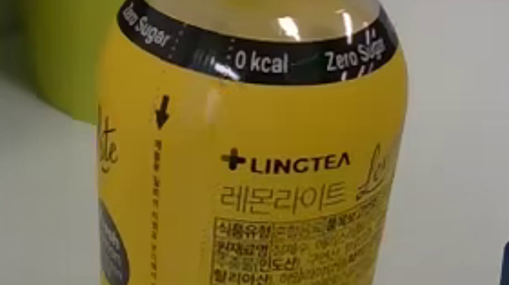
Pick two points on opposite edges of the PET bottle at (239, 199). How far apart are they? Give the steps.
Actual span ≈ 5.7 cm
Edge pixels: (99, 199), (388, 199)
Span in pixels = 388 − 99 = 289 px
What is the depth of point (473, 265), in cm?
32.2
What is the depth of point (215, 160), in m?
0.120
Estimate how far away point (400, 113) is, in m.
0.134
